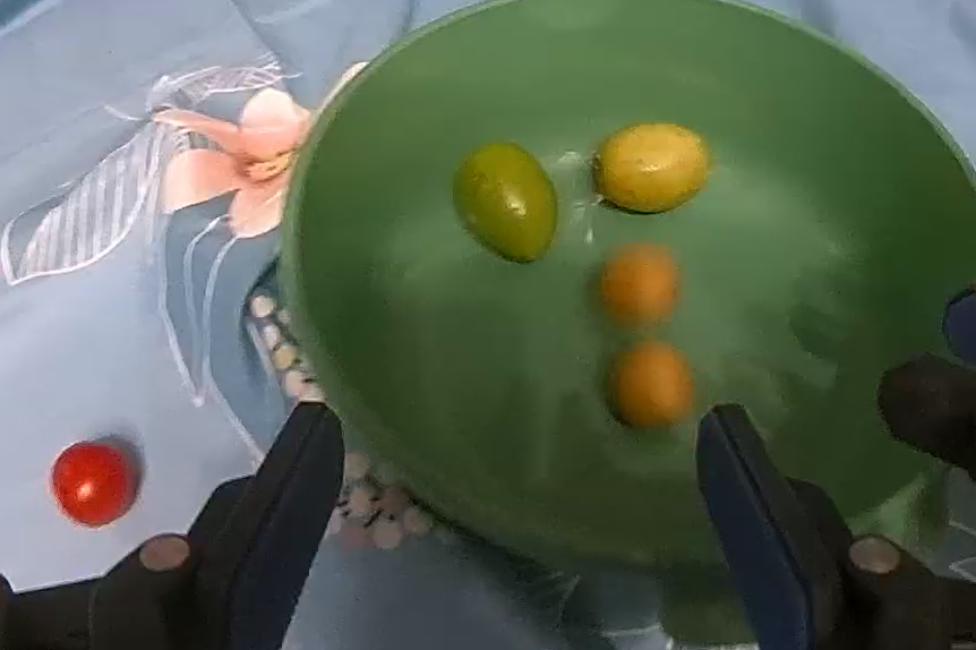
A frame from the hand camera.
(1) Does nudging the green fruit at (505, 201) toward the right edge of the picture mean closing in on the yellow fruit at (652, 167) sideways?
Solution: Yes.
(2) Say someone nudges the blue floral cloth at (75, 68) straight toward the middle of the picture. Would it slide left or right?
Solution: Right.
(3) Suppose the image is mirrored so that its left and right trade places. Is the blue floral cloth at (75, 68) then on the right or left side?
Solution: Right.
